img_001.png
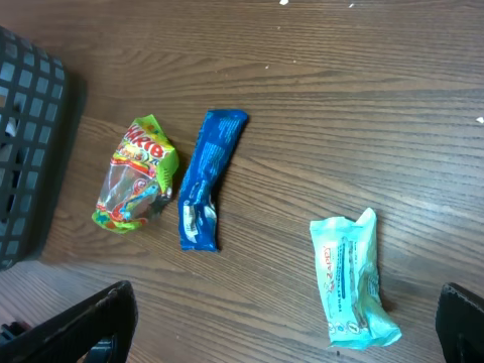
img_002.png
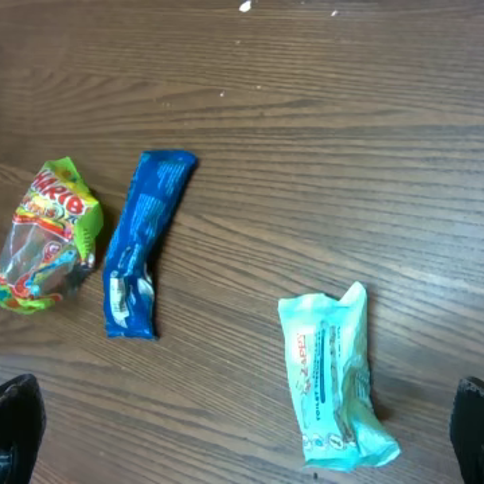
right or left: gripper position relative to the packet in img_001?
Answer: Left.
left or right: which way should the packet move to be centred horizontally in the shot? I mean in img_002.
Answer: Right.
